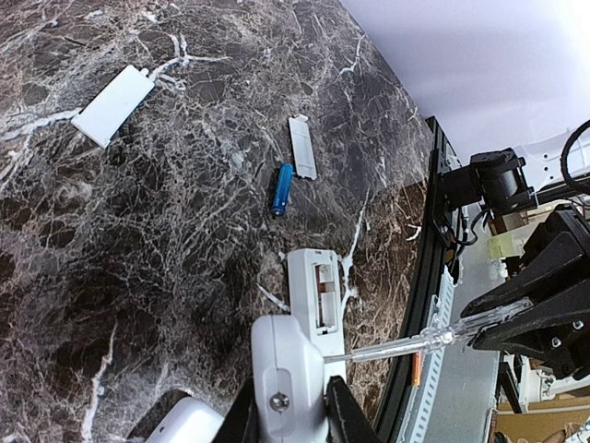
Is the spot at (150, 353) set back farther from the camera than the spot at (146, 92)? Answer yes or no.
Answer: no
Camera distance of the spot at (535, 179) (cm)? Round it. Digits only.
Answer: 36
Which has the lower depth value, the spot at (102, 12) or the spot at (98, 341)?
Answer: spot at (98, 341)
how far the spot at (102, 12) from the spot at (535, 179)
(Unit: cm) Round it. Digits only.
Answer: 54
